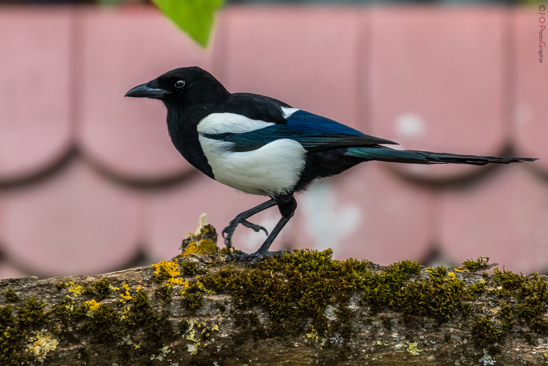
Input: Need the european magpie's length.
[A] 237 mm
[B] 430 mm
[C] 131 mm
Output: [B]
Input: If I'm looking through this camera, how far away is the european magpie?
[A] 780 mm
[B] 515 mm
Output: [A]
